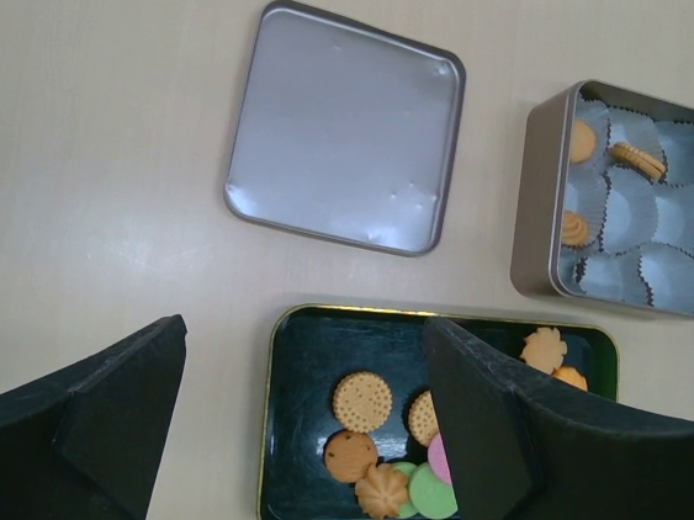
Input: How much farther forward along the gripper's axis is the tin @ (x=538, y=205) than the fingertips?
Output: 221 mm
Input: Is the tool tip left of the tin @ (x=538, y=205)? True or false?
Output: True
